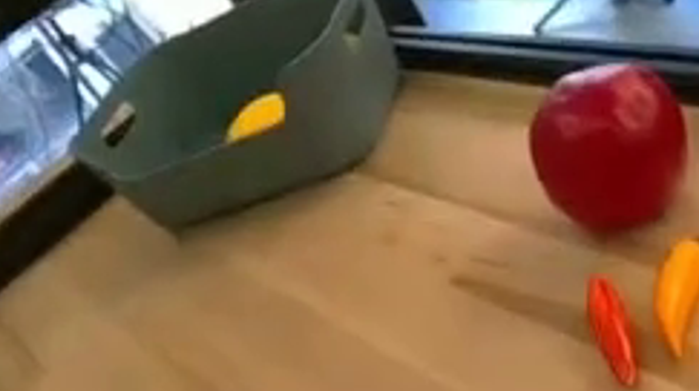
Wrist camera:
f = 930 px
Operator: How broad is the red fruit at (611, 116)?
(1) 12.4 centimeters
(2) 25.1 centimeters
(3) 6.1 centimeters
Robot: 3
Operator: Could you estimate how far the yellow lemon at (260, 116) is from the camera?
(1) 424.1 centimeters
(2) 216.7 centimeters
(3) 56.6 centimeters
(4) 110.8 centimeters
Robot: 3
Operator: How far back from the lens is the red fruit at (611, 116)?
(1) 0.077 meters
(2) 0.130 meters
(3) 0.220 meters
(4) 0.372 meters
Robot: 4
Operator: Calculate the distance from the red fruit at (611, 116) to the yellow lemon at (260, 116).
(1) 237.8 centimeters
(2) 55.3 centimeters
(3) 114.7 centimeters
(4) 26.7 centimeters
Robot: 4
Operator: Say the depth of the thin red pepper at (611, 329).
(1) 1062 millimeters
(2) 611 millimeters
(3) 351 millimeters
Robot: 3
